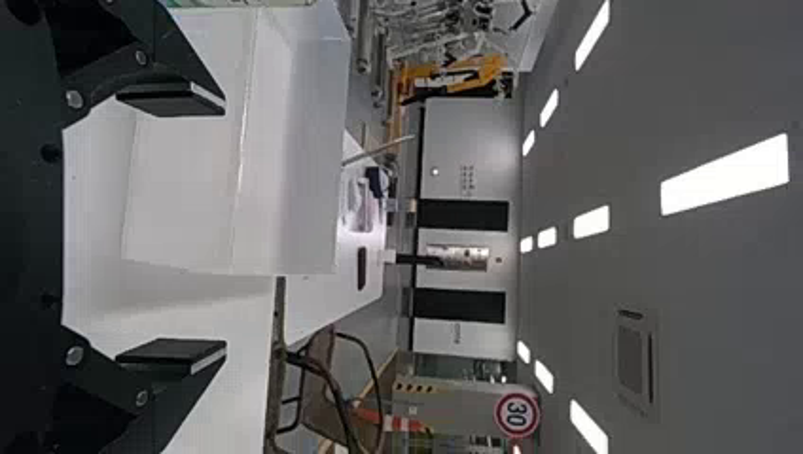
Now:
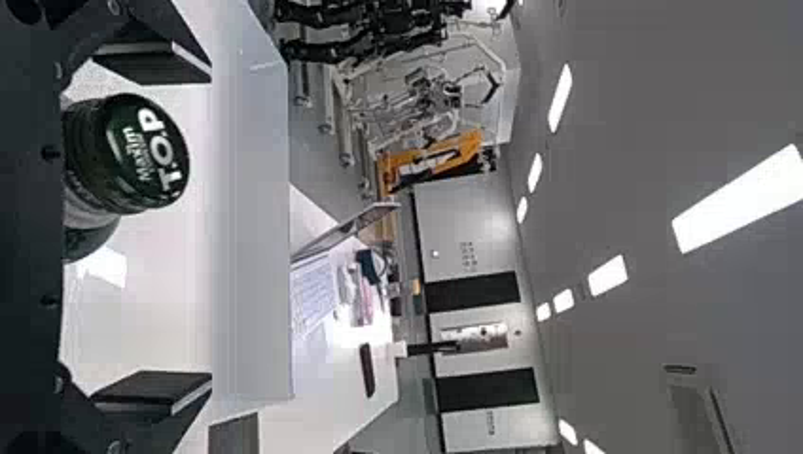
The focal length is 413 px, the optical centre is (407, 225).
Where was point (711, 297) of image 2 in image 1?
[674, 258]
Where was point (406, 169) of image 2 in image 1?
[421, 82]
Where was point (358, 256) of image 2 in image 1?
[368, 172]
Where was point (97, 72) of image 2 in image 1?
[240, 56]
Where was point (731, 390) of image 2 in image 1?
[666, 337]
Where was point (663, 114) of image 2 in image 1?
[685, 76]
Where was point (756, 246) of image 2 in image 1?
[726, 220]
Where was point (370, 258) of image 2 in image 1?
[377, 175]
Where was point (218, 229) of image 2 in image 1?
[290, 158]
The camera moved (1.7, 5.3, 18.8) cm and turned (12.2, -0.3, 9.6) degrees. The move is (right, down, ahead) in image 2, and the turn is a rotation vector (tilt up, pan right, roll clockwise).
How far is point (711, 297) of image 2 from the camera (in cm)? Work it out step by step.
Same point in image 1: (674, 258)
Lens distortion: small
Corrected for the turn = (674, 258) rotated by (-12.2, 0.3, -9.6) degrees = (694, 302)
Parallax in x = 694 − 711 = -17 px
Pixels from centre = 694 − 407 = 287 px
Depth = (focal length × move right − pixels from centre × move ahead) ÷ parallax = (413 × 1.7 − 287 × 18.8) ÷ (-17) = (702.1 − 5395.6) ÷ (-17) = -4693.5 ÷ (-17) = 276.1 cm
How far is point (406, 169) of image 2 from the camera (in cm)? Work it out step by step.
Same point in image 1: (421, 82)
Lens distortion: small
Corrected for the turn = (421, 82) rotated by (-12.2, 0.3, -9.6) degrees = (407, 174)
Parallax in y = 174 − 169 = 5 px, too small to triangulate
Estimated depth ≈ 645.2 cm
